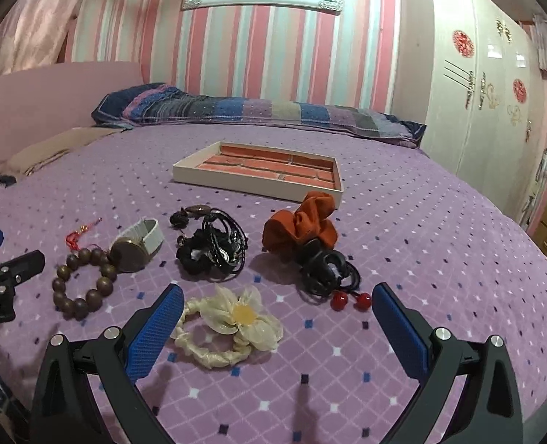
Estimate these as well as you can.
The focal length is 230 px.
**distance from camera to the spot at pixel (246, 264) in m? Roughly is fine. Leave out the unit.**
0.25

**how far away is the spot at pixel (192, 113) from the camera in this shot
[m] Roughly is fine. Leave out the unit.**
1.17

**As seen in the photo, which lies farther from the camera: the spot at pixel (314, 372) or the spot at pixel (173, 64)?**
spot at pixel (173, 64)

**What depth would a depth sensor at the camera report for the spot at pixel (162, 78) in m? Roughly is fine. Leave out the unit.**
1.60

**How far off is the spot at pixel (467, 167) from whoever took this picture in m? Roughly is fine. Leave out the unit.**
1.20

